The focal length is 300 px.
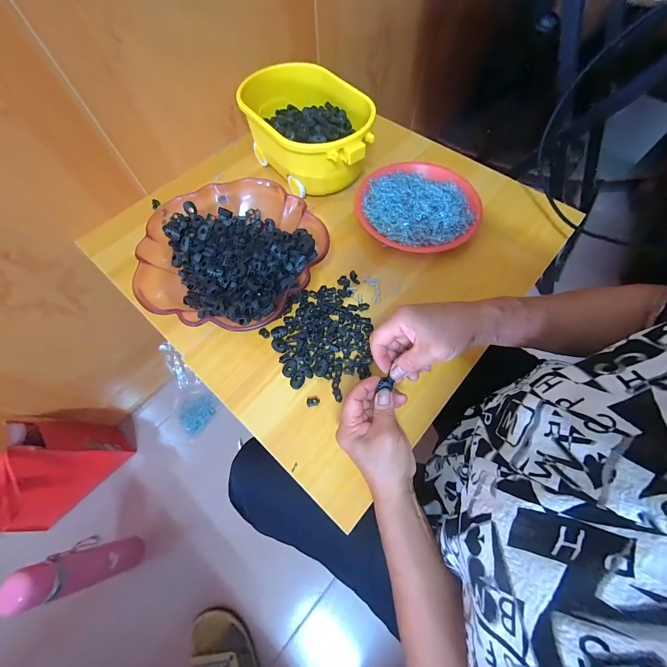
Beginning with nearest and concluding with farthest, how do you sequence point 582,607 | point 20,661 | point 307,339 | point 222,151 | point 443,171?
point 582,607
point 307,339
point 443,171
point 222,151
point 20,661

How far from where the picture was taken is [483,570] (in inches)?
7.65

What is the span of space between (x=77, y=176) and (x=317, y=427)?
503 mm

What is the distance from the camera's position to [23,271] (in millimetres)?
452

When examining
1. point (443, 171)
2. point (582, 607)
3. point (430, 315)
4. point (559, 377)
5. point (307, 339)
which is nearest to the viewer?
point (582, 607)

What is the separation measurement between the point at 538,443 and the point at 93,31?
0.646 m

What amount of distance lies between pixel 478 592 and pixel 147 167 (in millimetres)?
678

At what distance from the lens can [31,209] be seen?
427 mm

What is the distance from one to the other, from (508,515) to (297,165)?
0.495 meters

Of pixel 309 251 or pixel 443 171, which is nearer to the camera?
pixel 309 251

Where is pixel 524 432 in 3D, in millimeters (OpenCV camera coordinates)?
(145, 75, 227)

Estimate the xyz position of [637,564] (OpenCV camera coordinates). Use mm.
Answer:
(142, 108, 140)

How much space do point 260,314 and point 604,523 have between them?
0.342 metres

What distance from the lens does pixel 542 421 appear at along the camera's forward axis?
0.219 metres

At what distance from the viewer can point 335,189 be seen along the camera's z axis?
0.503 m

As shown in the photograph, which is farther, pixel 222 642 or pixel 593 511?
pixel 222 642

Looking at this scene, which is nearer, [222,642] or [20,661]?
[222,642]

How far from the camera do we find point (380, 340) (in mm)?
308

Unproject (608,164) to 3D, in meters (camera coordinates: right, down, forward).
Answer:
(1.057, -0.649, 1.146)

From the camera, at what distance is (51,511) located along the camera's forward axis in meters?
0.699

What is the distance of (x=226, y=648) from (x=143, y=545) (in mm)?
287

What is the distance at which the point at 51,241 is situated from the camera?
46.1 centimetres

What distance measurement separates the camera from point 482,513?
210 mm
